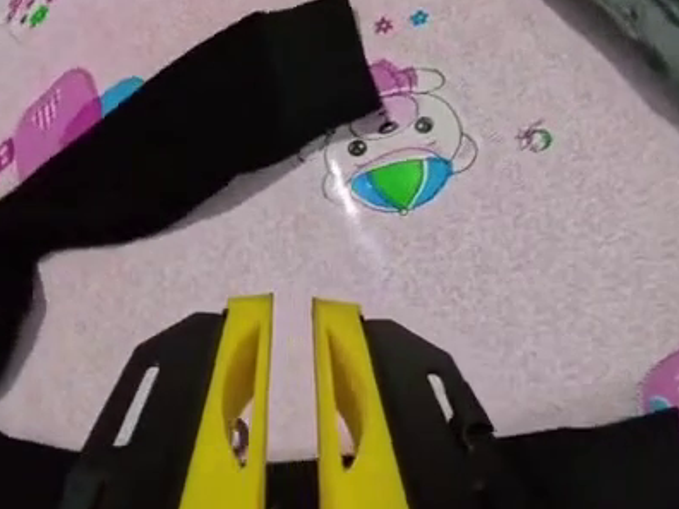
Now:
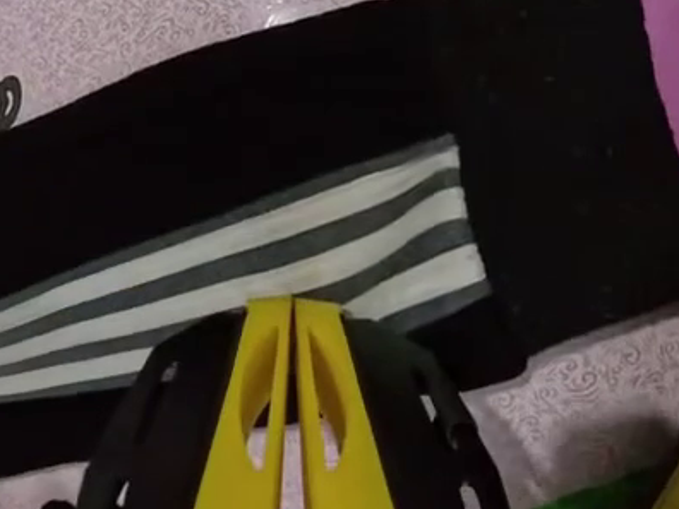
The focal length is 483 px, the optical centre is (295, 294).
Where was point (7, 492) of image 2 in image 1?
out of view
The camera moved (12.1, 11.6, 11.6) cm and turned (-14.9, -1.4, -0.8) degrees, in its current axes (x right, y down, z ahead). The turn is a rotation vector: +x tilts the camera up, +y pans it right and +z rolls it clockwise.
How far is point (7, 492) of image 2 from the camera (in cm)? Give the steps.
Match in image 1: out of view, so can't triangulate
Depth: about 27.8 cm
